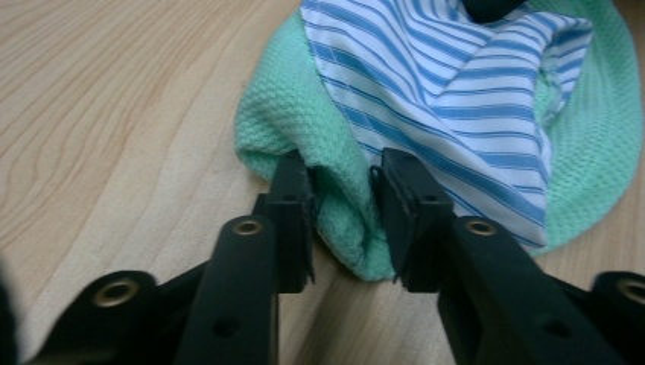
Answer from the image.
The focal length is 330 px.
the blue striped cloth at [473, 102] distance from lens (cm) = 11.8
